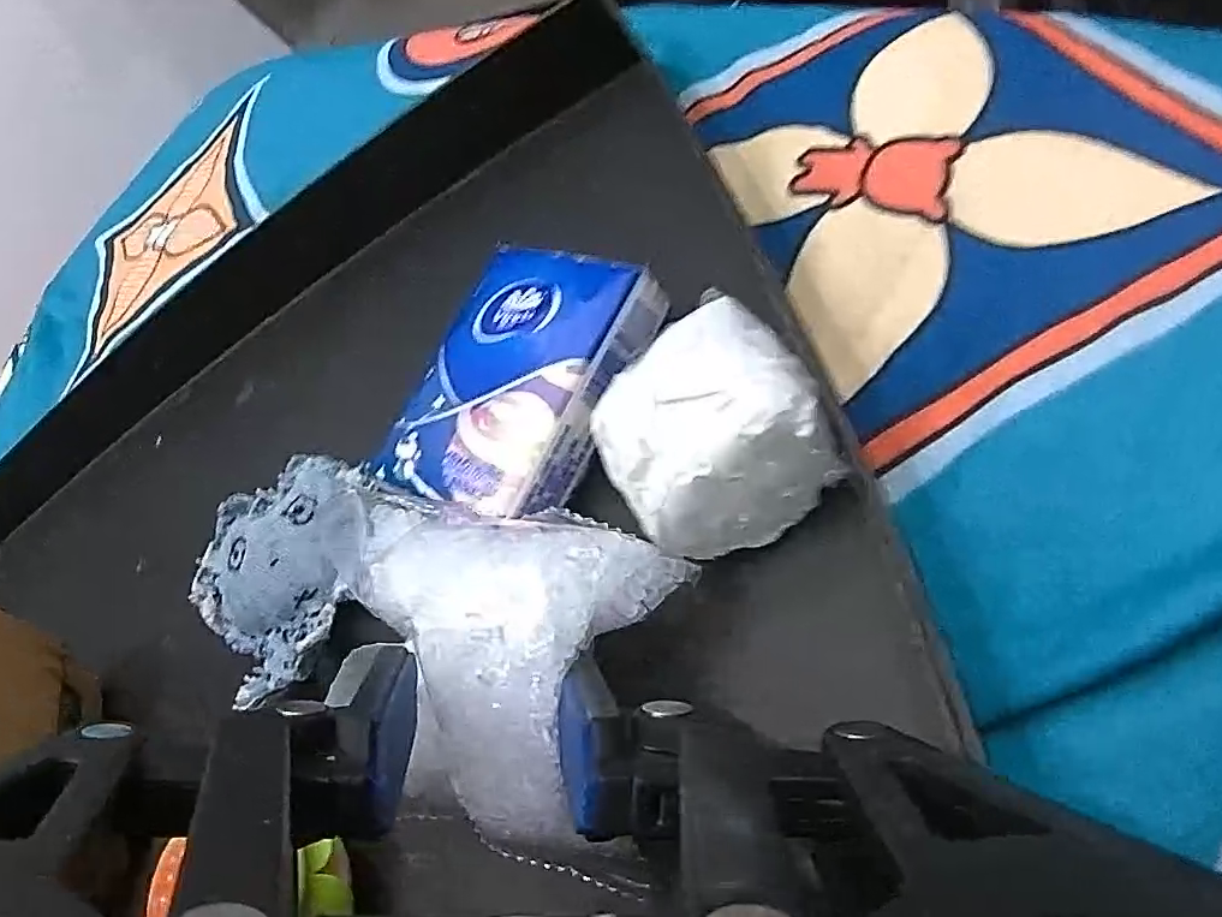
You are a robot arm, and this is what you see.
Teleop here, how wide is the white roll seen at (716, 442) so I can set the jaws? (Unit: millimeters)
About 42 millimeters
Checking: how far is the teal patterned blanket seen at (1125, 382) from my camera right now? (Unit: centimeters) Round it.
About 13 centimeters
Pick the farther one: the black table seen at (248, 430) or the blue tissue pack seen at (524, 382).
The black table
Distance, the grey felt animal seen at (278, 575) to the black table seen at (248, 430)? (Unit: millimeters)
About 92 millimeters
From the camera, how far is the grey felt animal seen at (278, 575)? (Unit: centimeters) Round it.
About 23 centimeters
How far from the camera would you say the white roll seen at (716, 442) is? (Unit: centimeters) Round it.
About 15 centimeters
